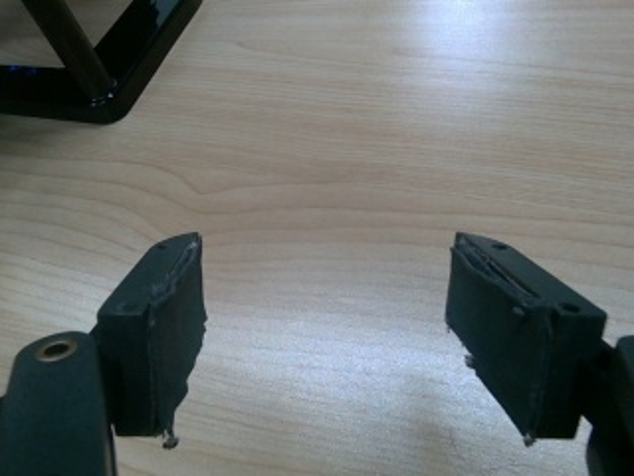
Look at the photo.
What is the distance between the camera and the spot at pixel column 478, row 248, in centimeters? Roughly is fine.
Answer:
9 cm.
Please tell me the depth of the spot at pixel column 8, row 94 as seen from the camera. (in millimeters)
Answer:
237 mm.
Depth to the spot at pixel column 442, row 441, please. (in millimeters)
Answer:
138 mm.
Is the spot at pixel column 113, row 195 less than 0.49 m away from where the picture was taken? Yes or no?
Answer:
Yes.
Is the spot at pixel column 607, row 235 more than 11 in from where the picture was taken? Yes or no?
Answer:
No.
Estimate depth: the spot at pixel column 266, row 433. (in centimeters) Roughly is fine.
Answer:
14 cm.
